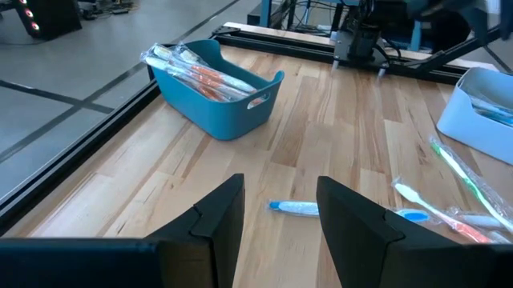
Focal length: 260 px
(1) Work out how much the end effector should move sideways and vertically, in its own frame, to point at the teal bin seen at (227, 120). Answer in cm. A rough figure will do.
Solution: It's 5cm to the left and 3cm down.
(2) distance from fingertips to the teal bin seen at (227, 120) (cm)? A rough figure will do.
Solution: Around 26cm, I'd say.
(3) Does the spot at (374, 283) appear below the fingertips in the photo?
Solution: Yes.
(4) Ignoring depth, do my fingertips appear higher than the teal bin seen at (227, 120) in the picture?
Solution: No.
